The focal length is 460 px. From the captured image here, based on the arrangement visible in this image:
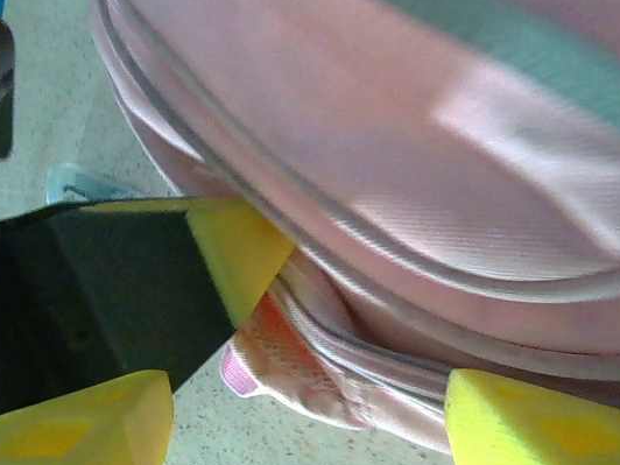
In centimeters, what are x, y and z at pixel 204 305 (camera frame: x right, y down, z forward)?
(-2.8, 2.0, 12.2)

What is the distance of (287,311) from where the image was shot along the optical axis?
14.9 cm

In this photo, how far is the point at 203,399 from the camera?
0.27m

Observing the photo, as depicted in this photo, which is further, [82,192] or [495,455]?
[82,192]

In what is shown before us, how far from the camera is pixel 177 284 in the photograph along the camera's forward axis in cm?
11.9

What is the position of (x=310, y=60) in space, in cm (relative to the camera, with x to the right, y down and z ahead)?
(0.0, -4.3, 11.2)

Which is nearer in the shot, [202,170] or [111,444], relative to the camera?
[111,444]

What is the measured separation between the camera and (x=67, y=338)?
0.377ft

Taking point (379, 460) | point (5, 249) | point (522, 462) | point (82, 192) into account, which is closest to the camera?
point (522, 462)

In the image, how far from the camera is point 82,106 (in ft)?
1.19

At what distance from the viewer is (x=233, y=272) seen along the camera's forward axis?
0.12 m

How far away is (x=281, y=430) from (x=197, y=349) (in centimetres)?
13.2

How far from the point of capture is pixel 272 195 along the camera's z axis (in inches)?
5.16

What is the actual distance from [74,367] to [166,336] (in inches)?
0.99

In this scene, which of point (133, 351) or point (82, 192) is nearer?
point (133, 351)

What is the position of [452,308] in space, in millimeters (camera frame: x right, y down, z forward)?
(35, 19, 114)

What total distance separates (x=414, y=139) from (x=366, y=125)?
0.041 feet

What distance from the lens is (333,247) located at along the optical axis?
126 millimetres

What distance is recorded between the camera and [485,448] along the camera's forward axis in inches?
2.99

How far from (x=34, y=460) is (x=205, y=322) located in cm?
6.3

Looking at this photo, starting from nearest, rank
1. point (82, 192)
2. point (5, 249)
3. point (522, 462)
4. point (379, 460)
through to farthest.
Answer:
point (522, 462)
point (5, 249)
point (379, 460)
point (82, 192)

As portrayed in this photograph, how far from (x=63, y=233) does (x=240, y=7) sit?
75 millimetres

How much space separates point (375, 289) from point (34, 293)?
8.8 cm
